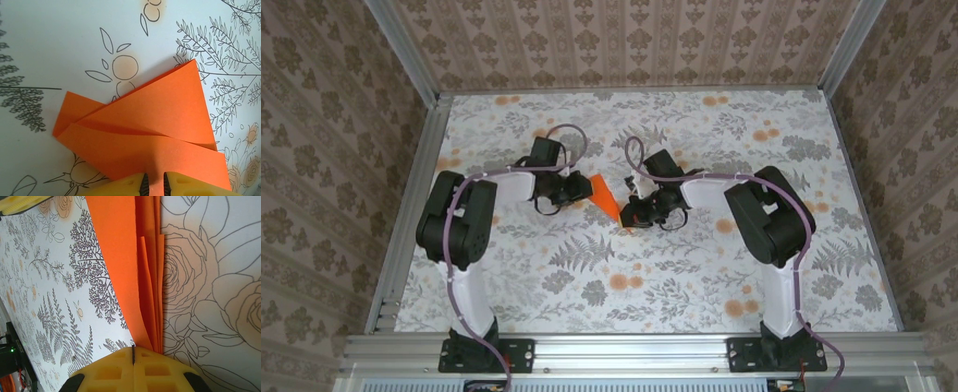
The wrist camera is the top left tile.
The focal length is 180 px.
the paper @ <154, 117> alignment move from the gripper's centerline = Left: 0.0 cm, up: 3.0 cm.
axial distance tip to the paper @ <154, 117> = 1.2 cm.
